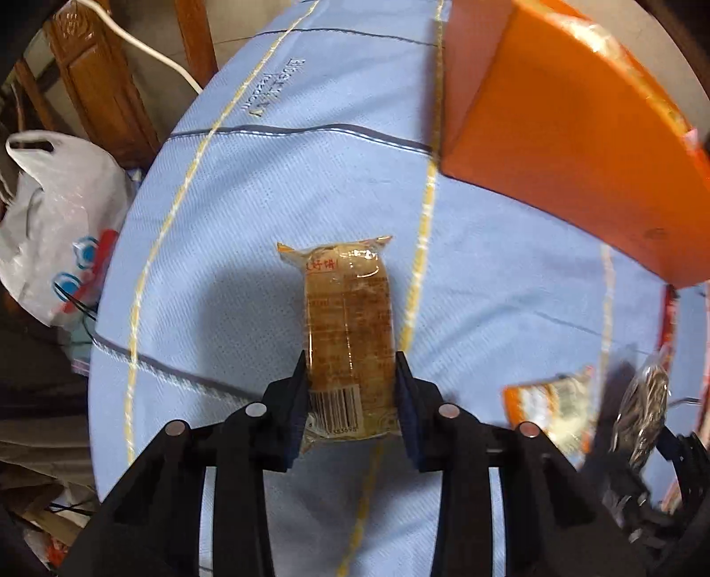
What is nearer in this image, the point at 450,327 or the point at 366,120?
the point at 450,327

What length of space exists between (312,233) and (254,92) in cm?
14.4

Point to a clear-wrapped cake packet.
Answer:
(349, 329)

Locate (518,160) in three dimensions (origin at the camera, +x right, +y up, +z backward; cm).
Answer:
(9.3, 7.4, -11.9)

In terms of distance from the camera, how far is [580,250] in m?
0.147

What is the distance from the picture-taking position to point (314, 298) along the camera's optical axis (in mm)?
107

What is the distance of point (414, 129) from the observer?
6.29 inches

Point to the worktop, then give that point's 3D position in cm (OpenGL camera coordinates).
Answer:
[275,187], at (-4.5, 6.3, -14.9)

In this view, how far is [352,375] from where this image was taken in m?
0.102

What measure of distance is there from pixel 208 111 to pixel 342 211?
0.502 ft

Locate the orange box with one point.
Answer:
(573,147)

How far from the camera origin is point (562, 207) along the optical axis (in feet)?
0.454

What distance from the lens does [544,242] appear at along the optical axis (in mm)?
147

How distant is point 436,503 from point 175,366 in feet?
0.553

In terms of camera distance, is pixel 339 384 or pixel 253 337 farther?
pixel 253 337

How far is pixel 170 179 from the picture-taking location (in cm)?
15.0

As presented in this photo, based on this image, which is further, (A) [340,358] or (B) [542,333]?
(B) [542,333]

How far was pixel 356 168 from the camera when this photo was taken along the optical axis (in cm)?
15.2

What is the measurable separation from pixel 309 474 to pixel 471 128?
19.7cm

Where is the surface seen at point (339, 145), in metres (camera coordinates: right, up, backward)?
(-0.008, 0.094, -0.155)
